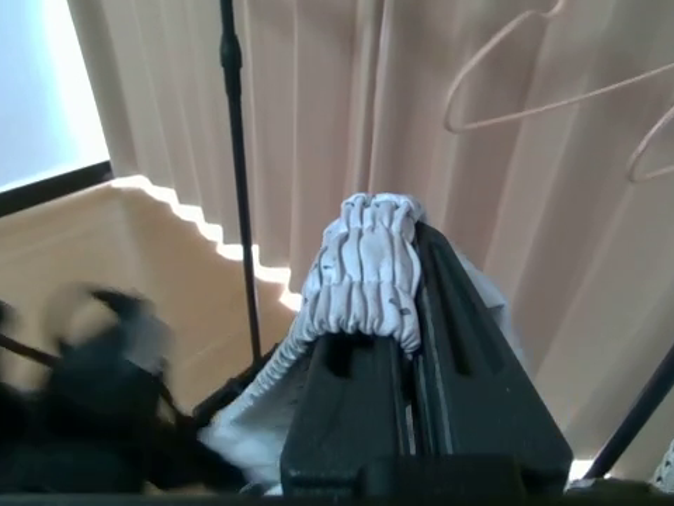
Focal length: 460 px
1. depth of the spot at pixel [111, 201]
It's roughly 174cm from the lens.
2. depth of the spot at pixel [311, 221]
It's roughly 119cm from the lens.
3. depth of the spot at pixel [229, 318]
It's roughly 132cm from the lens.
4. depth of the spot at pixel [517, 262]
It's roughly 87cm from the lens.
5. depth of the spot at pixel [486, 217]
It's roughly 87cm from the lens.
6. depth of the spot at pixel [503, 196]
It's roughly 82cm from the lens.
